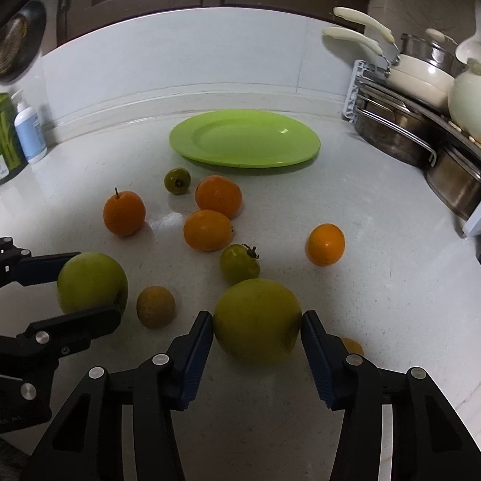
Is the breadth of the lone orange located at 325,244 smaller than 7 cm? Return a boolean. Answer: True
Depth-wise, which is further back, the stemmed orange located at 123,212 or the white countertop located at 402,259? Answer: The white countertop
